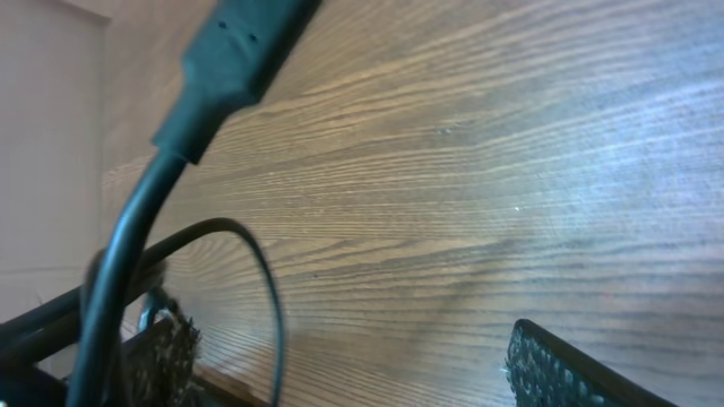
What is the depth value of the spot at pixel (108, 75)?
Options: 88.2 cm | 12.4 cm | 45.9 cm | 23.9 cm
88.2 cm
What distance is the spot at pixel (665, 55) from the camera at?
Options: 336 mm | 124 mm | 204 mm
204 mm
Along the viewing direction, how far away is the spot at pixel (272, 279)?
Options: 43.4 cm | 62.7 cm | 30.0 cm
43.4 cm
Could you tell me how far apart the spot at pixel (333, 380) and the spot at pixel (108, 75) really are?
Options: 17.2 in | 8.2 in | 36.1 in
36.1 in
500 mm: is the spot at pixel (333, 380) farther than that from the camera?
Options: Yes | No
No
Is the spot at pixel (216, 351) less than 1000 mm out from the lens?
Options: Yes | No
Yes
